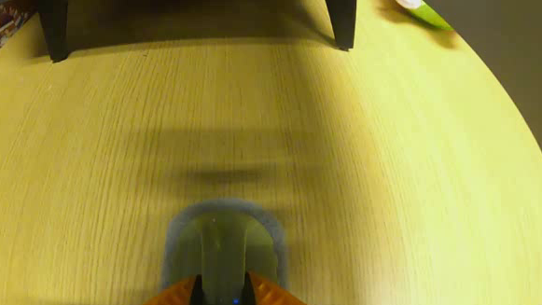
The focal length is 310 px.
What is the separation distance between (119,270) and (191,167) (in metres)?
0.092

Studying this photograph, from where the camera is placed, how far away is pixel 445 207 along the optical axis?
199 mm

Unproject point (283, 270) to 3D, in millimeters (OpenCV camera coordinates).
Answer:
(9, 78, 167)

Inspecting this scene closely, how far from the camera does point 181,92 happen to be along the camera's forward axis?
9.46 inches

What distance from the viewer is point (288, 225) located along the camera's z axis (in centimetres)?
18.4

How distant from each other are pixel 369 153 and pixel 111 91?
221mm

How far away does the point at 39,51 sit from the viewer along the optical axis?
269 millimetres

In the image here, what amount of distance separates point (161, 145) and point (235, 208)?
0.076 metres

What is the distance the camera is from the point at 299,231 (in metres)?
0.182

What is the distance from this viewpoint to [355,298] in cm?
15.9

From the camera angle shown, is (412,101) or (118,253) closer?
(118,253)

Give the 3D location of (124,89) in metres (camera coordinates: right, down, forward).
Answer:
(-0.126, -0.064, 0.239)

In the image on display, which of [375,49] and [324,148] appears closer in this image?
[324,148]

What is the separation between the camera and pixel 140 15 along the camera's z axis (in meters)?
0.313

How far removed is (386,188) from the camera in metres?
0.205

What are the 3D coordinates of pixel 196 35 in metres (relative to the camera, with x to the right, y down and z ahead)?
(-0.074, -0.139, 0.289)

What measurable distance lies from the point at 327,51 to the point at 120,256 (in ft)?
0.892

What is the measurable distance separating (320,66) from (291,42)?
4.8cm

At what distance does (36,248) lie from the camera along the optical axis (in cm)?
15.1

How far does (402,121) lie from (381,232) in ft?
0.370

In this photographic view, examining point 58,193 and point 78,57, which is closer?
point 58,193
